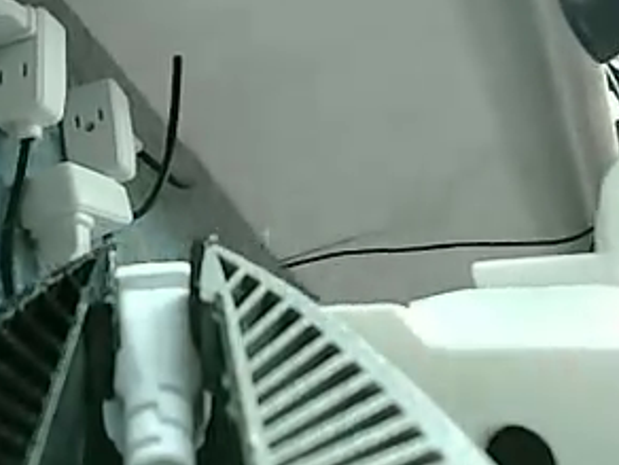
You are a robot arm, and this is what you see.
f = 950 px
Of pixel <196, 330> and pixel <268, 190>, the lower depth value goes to pixel <196, 330>.
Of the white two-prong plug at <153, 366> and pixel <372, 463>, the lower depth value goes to pixel <372, 463>.
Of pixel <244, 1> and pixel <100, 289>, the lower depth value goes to pixel <100, 289>.
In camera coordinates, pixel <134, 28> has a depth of 53.7 centimetres.
